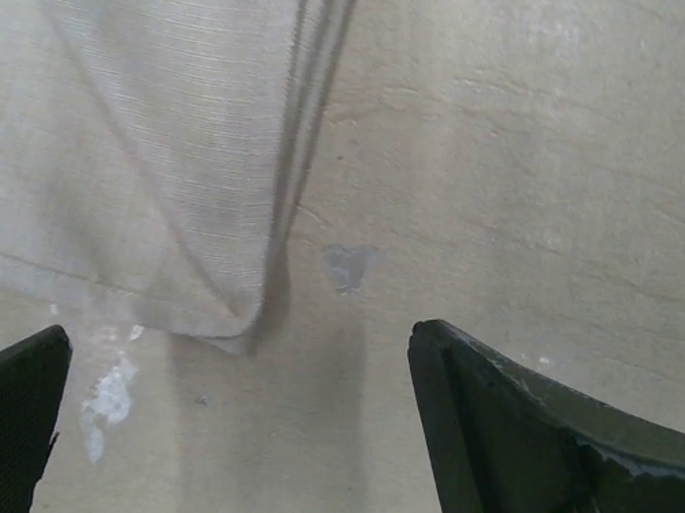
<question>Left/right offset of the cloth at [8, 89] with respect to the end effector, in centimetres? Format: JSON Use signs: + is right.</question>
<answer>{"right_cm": -7.9}</answer>
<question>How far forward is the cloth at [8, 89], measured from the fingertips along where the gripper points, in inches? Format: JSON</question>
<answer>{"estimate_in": 3.1}</answer>
